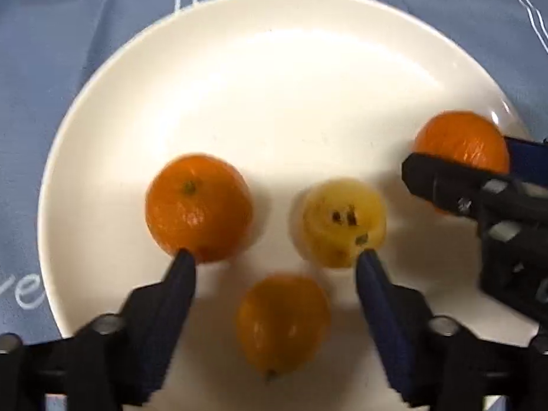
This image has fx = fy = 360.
**Spin the picture half a turn in its own plane. Which side of the spotted yellow fruit at pixel <344, 222> is the large orange at pixel <462, 145> on then, right or left?**
left

**If I want to set a napkin beside the large orange at pixel <462, 145> on the side away from the small orange fruit at pixel <281, 324>, which side of the large orange at pixel <462, 145> is that in the image, left or right?**
right

**If I drag the spotted yellow fruit at pixel <344, 222> straight away from the mandarin at pixel <199, 206>, which way does it move in the image, left or right?**
right

